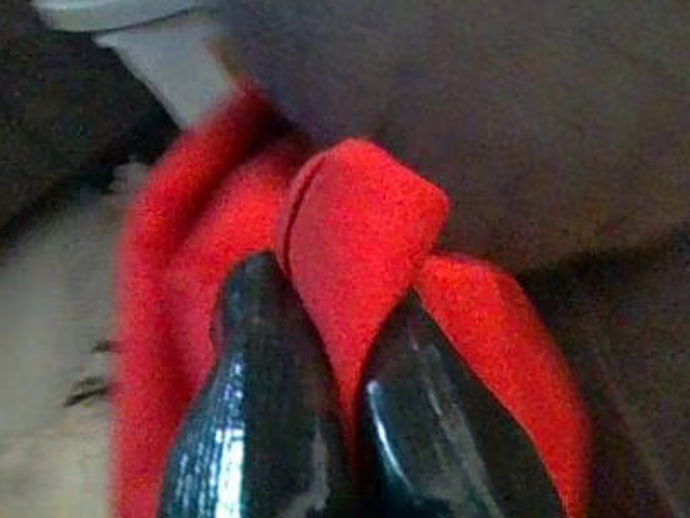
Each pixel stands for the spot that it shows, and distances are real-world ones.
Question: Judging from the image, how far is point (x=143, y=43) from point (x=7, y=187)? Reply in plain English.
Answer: From point (x=143, y=43) to point (x=7, y=187) it is 44.7 cm.

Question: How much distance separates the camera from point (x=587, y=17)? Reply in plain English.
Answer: Along the camera's viewing axis, point (x=587, y=17) is 15.0 cm out.

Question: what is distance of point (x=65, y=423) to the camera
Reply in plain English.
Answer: In this image, the depth of point (x=65, y=423) is roughly 81.9 cm.

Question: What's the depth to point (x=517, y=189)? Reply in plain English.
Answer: The z-distance from the camera to point (x=517, y=189) is 16.4 cm.

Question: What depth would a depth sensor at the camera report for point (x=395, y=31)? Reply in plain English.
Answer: The estimated depth of point (x=395, y=31) from the camera is 15.2 cm.

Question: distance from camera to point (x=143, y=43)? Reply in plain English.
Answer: The range from the camera to point (x=143, y=43) is 58.1 cm.

